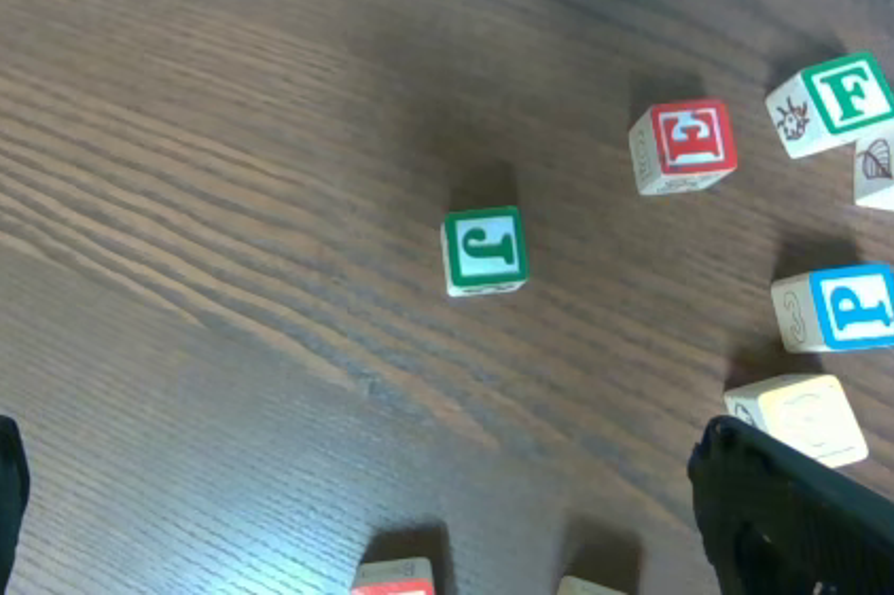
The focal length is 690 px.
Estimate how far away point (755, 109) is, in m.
0.303
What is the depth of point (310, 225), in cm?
30.9
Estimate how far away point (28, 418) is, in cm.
30.1
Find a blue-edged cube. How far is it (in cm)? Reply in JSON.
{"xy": [839, 305], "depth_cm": 25.3}
